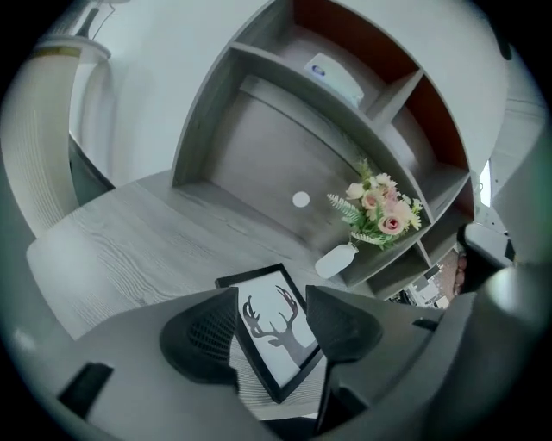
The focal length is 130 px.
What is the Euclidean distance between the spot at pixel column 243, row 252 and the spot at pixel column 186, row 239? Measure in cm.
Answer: about 11.6 cm
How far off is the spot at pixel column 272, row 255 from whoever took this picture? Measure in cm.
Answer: about 31.2 cm
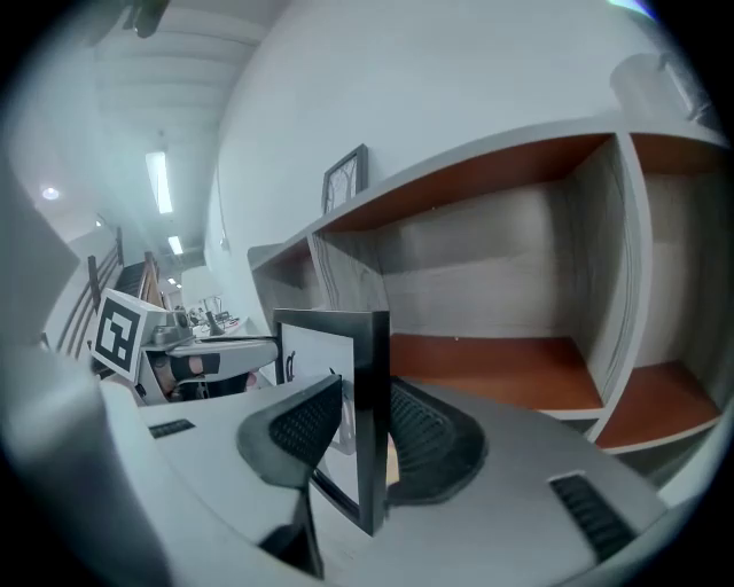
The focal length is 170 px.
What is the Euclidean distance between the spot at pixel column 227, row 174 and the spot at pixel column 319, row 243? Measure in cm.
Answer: about 128.5 cm
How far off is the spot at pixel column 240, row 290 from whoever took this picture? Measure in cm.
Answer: about 116.0 cm
